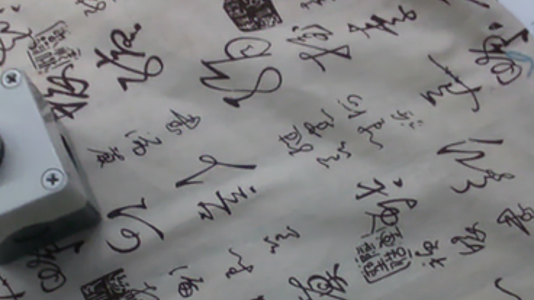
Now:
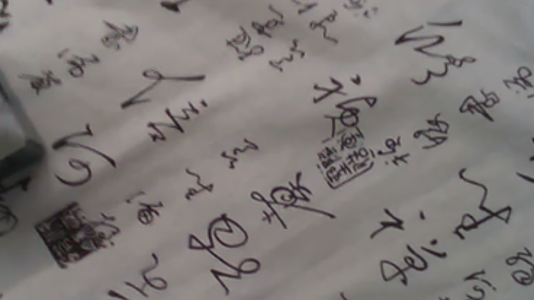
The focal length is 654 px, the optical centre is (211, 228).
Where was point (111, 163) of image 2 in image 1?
[159, 235]
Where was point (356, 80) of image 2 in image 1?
[398, 183]
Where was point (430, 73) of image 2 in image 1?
[469, 183]
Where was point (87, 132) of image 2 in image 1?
[141, 205]
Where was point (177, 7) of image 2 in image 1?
[238, 103]
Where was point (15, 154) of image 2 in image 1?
[75, 213]
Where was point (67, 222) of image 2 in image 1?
[111, 287]
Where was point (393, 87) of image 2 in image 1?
[434, 193]
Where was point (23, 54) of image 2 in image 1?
[95, 131]
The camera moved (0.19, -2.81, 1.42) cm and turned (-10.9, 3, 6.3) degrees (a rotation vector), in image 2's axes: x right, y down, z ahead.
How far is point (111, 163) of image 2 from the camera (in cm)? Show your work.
Match in image 1: (159, 235)
Lens distortion: small
With the camera's turn undone = (159, 235) rotated by (10.9, -3, -6.3) degrees = (117, 117)
Disparity in y = 117 − 163 = -46 px
Pixels from centre = 117 − 228 = -111 px
Depth = (focal length × move down − pixels from centre × move ahead) ÷ disparity = (654 × (-2.81) − (-111) × 1.42) ÷ (-46) = (-1837.74 − (-157.62)) ÷ (-46) = -1680.12 ÷ (-46) = 36.5 cm
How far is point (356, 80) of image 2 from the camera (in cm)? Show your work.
Match in image 1: (398, 183)
Lens distortion: small
With the camera's turn undone = (398, 183) rotated by (10.9, -3, -6.3) degrees = (354, 37)
Disparity in y = 37 − 80 = -43 px
Pixels from centre = 37 − 228 = -191 px
Depth = (focal length × move down − pixels from centre × move ahead) ÷ disparity = (654 × (-2.81) − (-191) × 1.42) ÷ (-43) = (-1837.74 − (-271.22)) ÷ (-43) = -1566.52 ÷ (-43) = 36.4 cm
